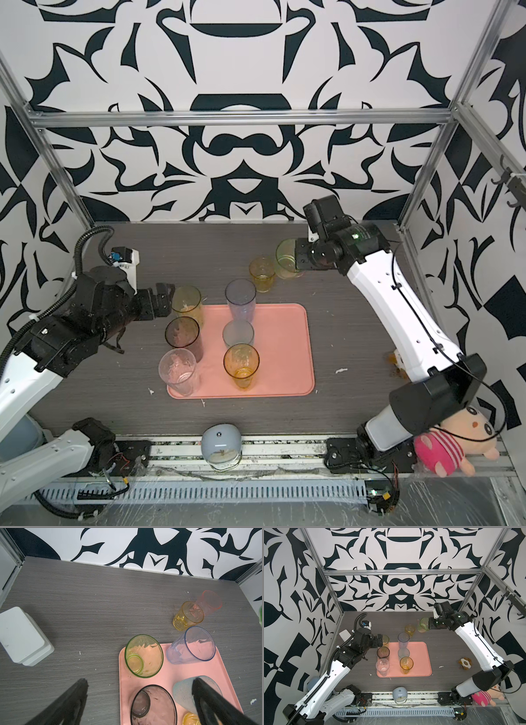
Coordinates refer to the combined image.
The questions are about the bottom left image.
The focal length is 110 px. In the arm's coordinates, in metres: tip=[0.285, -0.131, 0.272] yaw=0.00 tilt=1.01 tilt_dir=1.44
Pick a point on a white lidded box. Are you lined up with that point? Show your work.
White lidded box: pixel (20, 637)
Going straight down, the gripper lands at: (119, 689)
Gap right in the image ≈ -0.254 m
Gap up in the image ≈ 0.105 m
Image right, in the arm's axes = (cos(yaw), sin(yaw)) = (cos(0.00), sin(0.00)) = (1.000, 0.000)
Image up, in the arm's axes = (-sin(yaw), cos(yaw)) = (0.000, 1.000)
Move = gap right × image right + gap up × image up = -0.254 × (1.000, 0.000) + 0.105 × (0.000, 1.000) = (-0.254, 0.105) m
Target = tip + move = (0.285, -0.131) + (-0.254, 0.105) = (0.031, -0.026) m
Length of the move = √((-0.254)² + 0.105²) = 0.275 m
Lined up (within 0.02 m)? 0.275 ≥ 0.02, so no
